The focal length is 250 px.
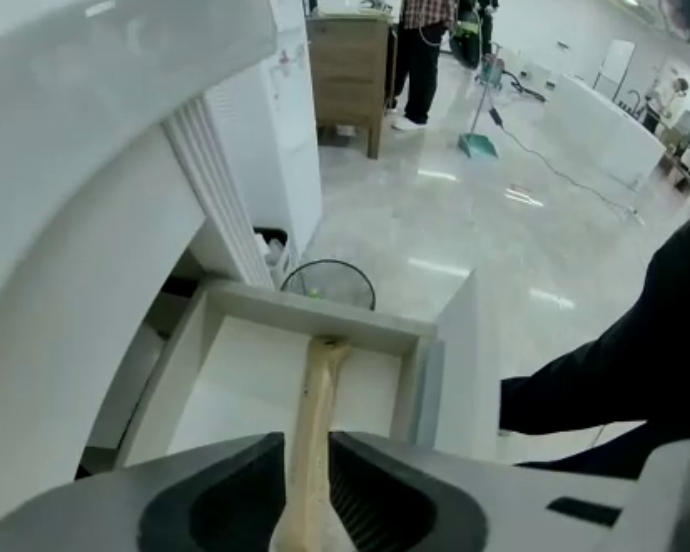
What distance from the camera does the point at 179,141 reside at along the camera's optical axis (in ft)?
0.449

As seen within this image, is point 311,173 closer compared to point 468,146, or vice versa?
point 311,173

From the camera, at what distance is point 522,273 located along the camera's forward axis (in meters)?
1.049

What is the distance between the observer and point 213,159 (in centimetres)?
17.3

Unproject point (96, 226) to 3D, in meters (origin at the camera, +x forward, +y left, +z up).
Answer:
(0.091, 0.122, 0.030)

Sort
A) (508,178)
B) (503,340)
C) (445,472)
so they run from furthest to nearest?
(508,178) → (503,340) → (445,472)

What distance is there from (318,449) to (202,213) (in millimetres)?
229

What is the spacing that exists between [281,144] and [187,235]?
58.5 centimetres

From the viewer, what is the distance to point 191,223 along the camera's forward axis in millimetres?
167

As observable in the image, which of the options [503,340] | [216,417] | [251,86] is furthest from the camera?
[503,340]

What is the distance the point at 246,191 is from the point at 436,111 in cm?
206.0

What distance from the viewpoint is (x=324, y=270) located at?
0.739 metres

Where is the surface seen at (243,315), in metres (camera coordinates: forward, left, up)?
(0.263, 0.114, -0.043)

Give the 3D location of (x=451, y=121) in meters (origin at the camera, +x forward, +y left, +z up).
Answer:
(1.919, -0.900, 1.286)

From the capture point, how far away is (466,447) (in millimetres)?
113

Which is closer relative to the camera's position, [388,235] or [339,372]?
[339,372]

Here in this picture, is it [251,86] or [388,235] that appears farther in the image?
[388,235]

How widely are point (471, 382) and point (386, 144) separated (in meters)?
1.729

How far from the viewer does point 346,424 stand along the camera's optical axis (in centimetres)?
22.0

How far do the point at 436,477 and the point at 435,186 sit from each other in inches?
58.22

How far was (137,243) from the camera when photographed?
0.394 ft

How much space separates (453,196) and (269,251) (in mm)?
1030

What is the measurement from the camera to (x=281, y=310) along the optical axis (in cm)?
23.8
